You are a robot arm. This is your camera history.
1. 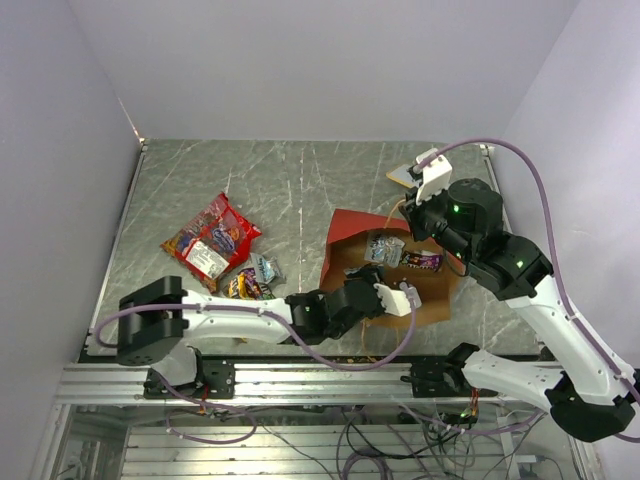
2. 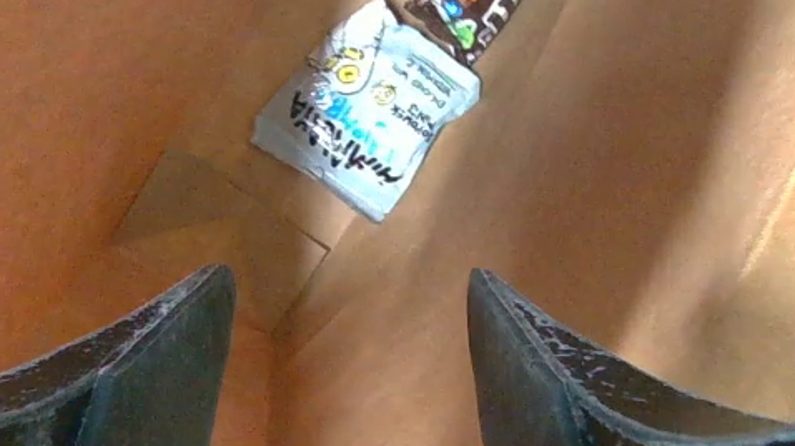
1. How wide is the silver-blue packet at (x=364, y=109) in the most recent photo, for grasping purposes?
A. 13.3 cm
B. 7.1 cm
B
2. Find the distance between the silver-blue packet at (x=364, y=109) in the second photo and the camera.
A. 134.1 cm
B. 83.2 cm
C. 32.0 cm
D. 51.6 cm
C
